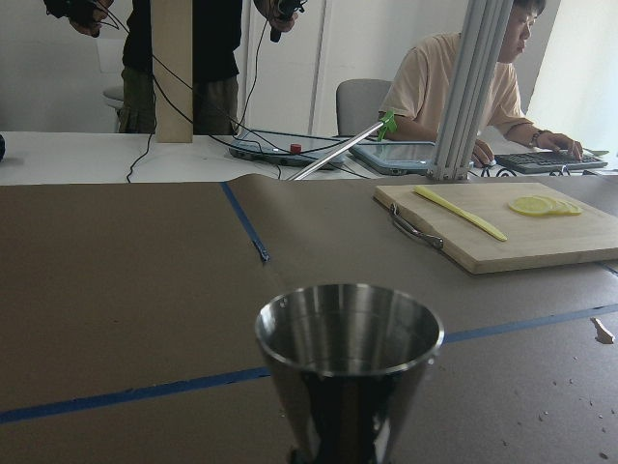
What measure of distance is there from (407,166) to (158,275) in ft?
2.736

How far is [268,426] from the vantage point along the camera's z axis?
11.04 inches

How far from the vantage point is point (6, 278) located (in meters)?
0.391

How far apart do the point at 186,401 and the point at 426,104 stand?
57.18 inches

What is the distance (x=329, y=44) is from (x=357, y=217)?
7.169 ft

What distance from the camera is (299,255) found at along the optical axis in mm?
486

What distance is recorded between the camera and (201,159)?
3.585 feet

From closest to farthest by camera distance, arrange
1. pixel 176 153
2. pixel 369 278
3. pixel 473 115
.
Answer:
pixel 369 278
pixel 473 115
pixel 176 153

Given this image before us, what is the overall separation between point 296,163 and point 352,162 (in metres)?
0.183

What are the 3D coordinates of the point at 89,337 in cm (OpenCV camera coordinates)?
(-16.5, 7.7, 33.6)

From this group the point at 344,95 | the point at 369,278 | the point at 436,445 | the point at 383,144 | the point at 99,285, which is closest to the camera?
the point at 436,445

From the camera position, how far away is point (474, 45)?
2.257ft

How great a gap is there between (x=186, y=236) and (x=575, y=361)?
1.290 feet

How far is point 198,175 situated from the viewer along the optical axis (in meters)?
0.991

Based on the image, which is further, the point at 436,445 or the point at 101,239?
the point at 101,239

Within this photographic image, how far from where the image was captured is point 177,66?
44.19 inches

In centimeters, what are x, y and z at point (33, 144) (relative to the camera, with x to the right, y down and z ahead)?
(-65.6, -21.4, 106.4)

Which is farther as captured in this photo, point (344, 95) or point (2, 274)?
point (344, 95)

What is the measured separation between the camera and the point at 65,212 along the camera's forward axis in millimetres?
523

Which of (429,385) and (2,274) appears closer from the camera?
(429,385)

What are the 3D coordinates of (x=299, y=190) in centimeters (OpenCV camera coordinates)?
(-1.4, -6.5, 67.1)

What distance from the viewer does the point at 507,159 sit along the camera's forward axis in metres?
1.364

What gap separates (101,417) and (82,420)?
1.1 centimetres
